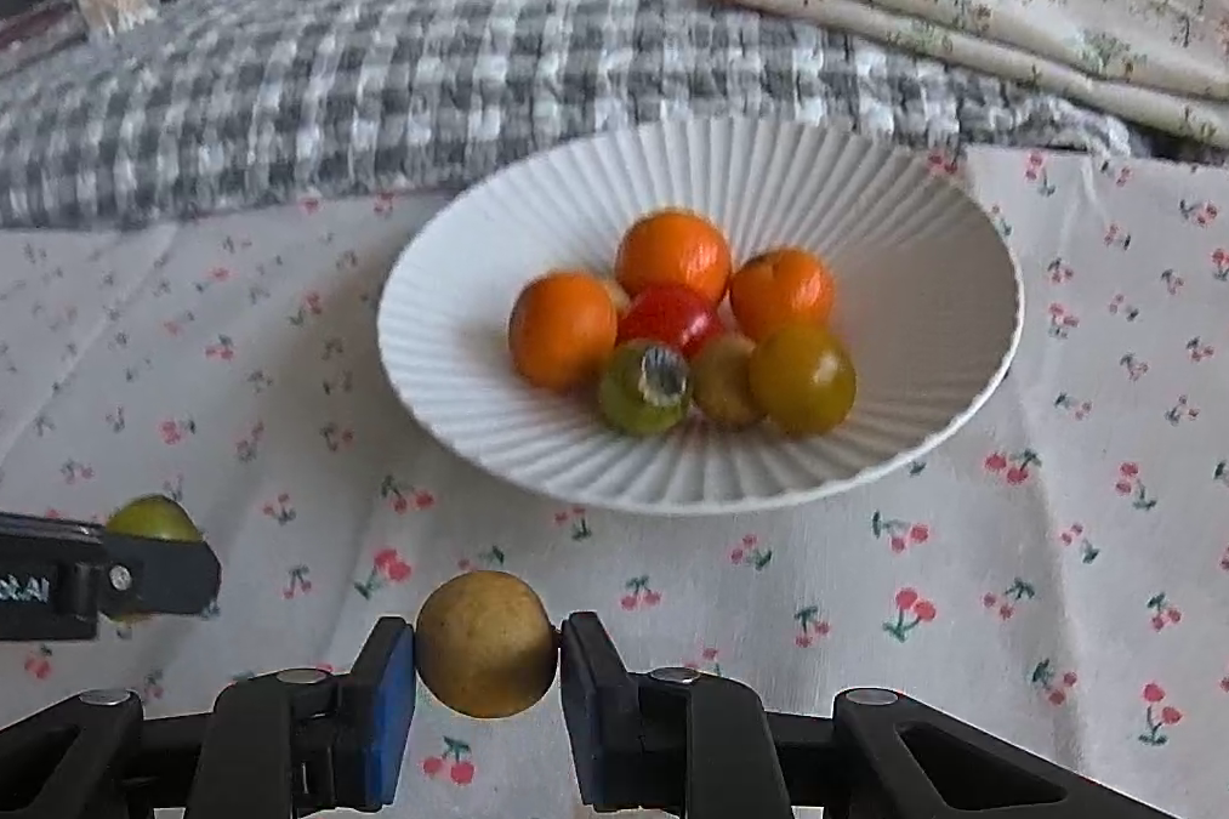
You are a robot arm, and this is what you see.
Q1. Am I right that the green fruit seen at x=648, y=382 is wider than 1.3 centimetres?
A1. yes

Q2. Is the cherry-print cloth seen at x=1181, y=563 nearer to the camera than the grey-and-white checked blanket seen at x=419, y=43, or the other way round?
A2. That would be the cherry-print cloth.

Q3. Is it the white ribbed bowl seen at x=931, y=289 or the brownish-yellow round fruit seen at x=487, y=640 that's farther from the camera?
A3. The white ribbed bowl is farther.

